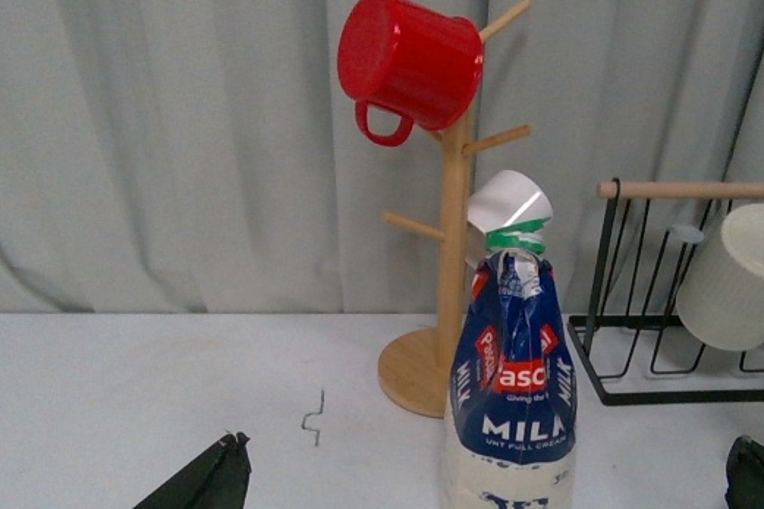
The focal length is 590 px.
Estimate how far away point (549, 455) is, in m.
0.298
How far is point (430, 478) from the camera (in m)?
0.434
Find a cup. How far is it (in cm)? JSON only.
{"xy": [409, 59], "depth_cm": 34.3}
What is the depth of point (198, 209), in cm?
53.3
